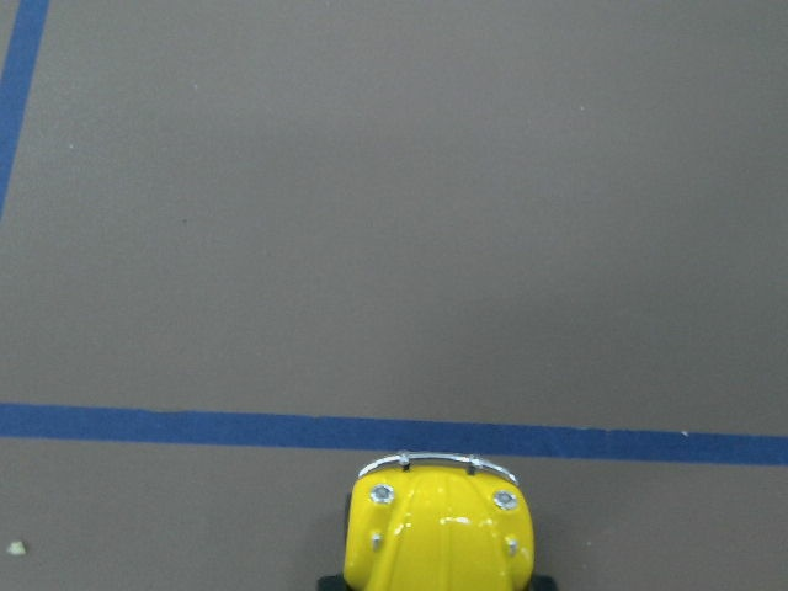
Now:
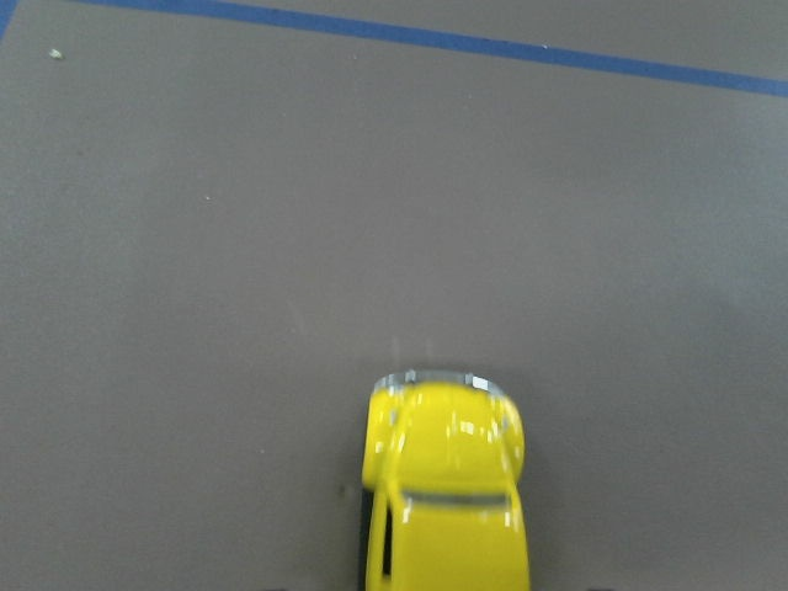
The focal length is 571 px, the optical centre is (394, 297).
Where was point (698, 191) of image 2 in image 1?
out of view
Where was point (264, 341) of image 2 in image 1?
out of view
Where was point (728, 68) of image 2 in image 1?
out of view
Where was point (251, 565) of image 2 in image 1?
out of view
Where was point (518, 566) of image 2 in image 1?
out of view
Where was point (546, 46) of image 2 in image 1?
[683, 421]
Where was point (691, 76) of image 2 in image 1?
out of view
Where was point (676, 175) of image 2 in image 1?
out of view
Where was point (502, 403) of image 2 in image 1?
moved
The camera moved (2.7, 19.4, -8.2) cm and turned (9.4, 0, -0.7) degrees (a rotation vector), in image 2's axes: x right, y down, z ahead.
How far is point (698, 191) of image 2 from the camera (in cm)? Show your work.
In image 1: out of view, so can't triangulate
Depth ≈ 24.9 cm
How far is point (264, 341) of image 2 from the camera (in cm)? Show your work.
In image 1: out of view, so can't triangulate
Depth ≈ 19.8 cm
